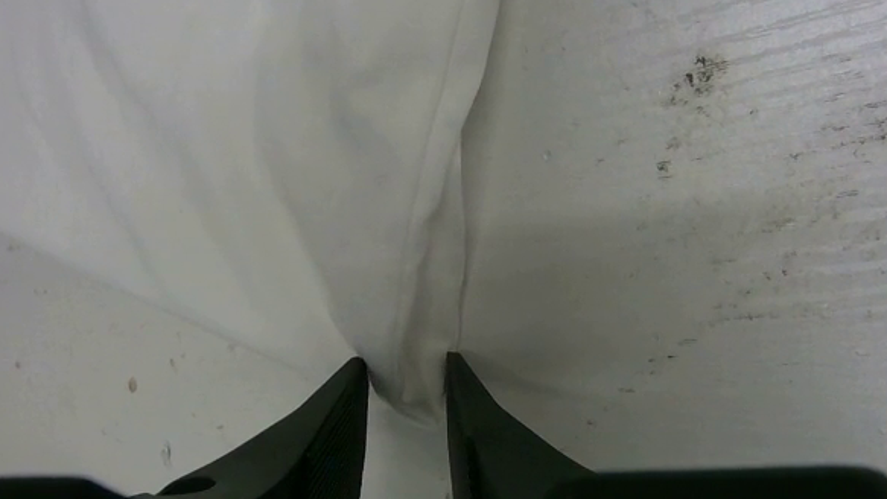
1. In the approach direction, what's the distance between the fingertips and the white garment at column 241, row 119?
Roughly 5.9 cm ahead of the tips.
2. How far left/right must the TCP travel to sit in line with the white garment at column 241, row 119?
Looks like 4.5 cm left.
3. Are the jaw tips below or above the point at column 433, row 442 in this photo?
In the photo, the jaw tips are above the point at column 433, row 442.
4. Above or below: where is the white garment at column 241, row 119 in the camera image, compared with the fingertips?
The white garment at column 241, row 119 appears above the fingertips in the camera image.
